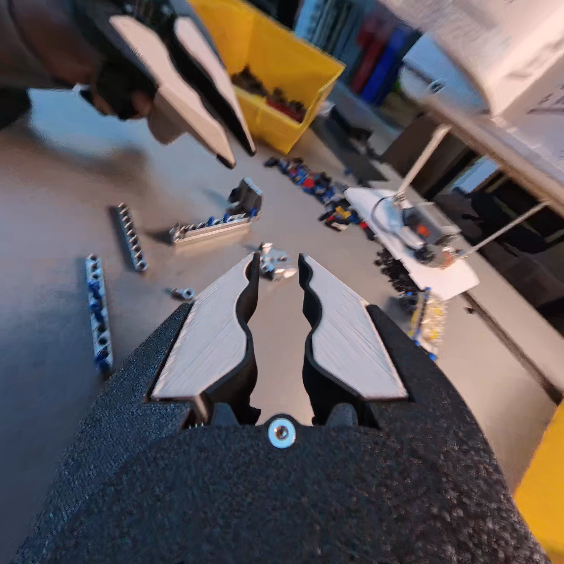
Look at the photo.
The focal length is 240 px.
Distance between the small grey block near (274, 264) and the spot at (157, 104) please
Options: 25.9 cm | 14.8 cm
14.8 cm
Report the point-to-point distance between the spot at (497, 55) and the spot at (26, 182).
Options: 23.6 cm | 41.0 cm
41.0 cm
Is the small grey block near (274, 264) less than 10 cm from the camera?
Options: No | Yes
No
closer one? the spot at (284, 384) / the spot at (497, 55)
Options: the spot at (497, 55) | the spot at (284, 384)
the spot at (284, 384)
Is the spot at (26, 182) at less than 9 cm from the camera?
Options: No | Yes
No
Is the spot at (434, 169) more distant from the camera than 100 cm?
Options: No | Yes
Yes
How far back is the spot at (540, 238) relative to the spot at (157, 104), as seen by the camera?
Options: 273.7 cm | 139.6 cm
139.6 cm
